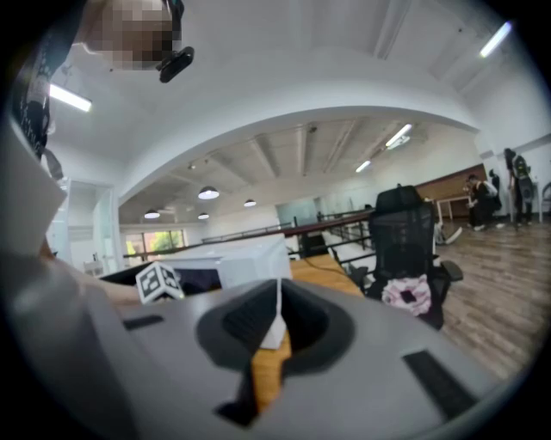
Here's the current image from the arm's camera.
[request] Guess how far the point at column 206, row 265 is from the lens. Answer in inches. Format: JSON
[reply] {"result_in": 11.4}
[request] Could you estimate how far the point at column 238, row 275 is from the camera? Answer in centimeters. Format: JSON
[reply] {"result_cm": 24.3}
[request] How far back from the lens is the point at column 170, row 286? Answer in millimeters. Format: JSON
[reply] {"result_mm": 198}
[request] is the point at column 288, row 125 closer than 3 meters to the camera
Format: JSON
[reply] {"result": true}
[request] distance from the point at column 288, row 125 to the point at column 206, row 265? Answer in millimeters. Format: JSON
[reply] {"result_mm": 1637}
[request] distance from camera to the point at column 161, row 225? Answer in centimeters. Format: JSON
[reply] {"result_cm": 415.6}
